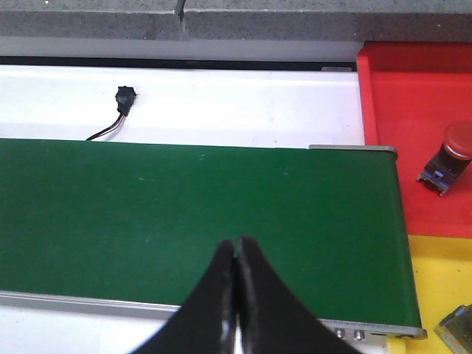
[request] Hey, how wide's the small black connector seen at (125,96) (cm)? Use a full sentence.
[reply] The estimated width of the small black connector seen at (125,96) is 2.3 cm.
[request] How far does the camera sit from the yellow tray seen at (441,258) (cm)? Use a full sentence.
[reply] From where the picture was taken, the yellow tray seen at (441,258) is about 33.6 cm away.
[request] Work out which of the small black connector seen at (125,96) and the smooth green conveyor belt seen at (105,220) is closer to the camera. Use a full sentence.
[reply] Of the smooth green conveyor belt seen at (105,220) and the small black connector seen at (125,96), the one nearer the lens is the smooth green conveyor belt.
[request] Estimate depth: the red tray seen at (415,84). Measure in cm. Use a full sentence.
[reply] The red tray seen at (415,84) appears at a camera distance of 44.9 cm.
